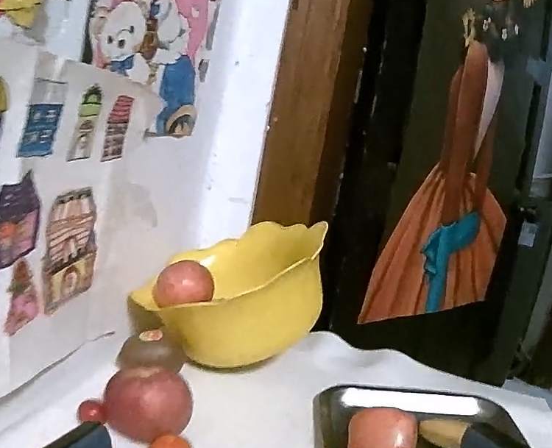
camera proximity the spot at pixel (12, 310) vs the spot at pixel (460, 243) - The spot at pixel (12, 310)
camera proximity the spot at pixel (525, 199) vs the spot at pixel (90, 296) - The spot at pixel (90, 296)
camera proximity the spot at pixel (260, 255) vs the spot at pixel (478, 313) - The spot at pixel (260, 255)
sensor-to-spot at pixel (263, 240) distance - 67.5 centimetres
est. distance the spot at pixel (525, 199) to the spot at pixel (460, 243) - 41.1 centimetres
